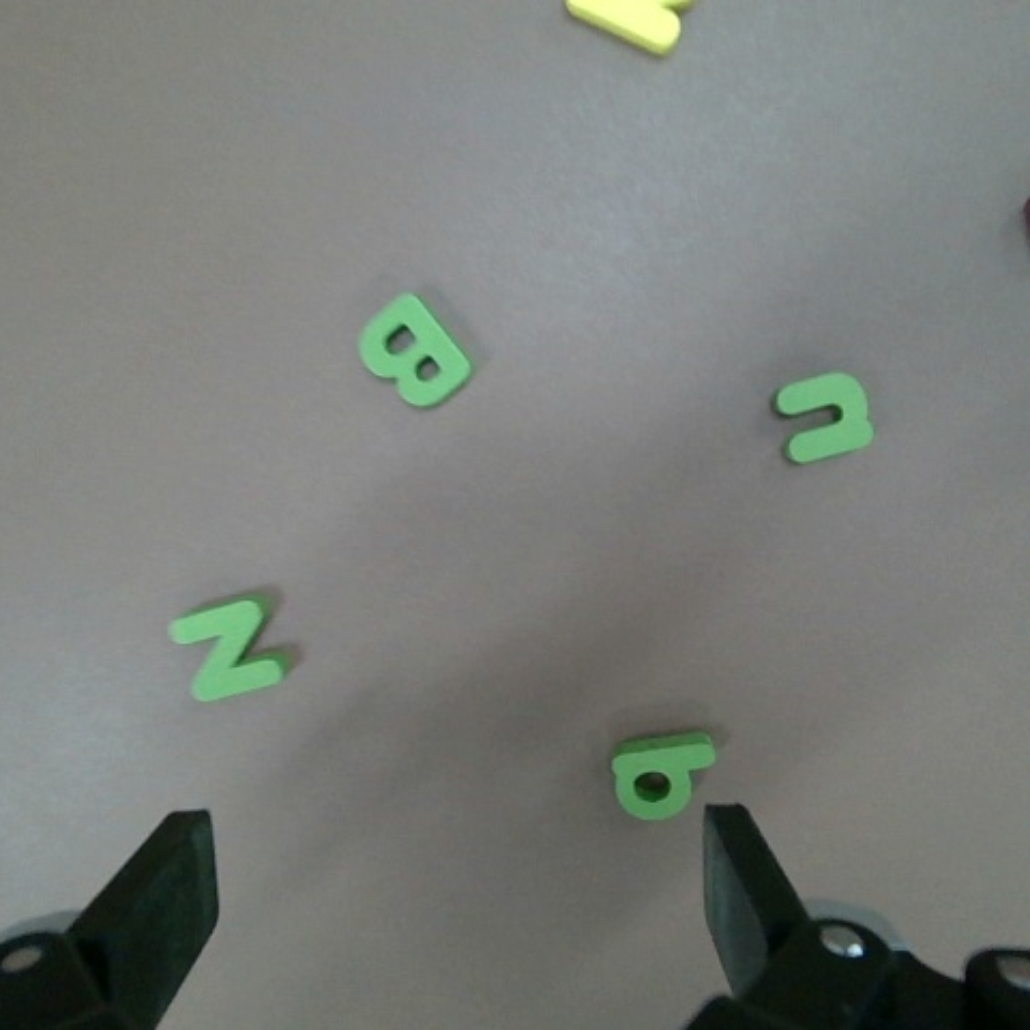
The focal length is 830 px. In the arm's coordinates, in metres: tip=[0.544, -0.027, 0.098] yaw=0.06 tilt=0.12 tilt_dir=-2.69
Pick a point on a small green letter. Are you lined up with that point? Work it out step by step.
Small green letter: at (428, 370)
Where the gripper would land: (515, 652)
Gap right in the image ≈ -0.026 m
Gap up in the image ≈ 0.090 m
Image right, in the arm's axes = (cos(yaw), sin(yaw)) = (cos(0.06), sin(0.06)) = (0.998, 0.060)
Image up, in the arm's axes = (-sin(yaw), cos(yaw)) = (-0.060, 0.998)
Move = gap right × image right + gap up × image up = -0.026 × (0.998, 0.060) + 0.090 × (-0.060, 0.998) = (-0.031, 0.088) m
New position = tip + move = (0.544, -0.027) + (-0.031, 0.088) = (0.513, 0.061) m
Length of the move = √((-0.031)² + 0.088²) = 0.093 m
Lined up (within 0.02 m)? 0.093 ≥ 0.02, so no
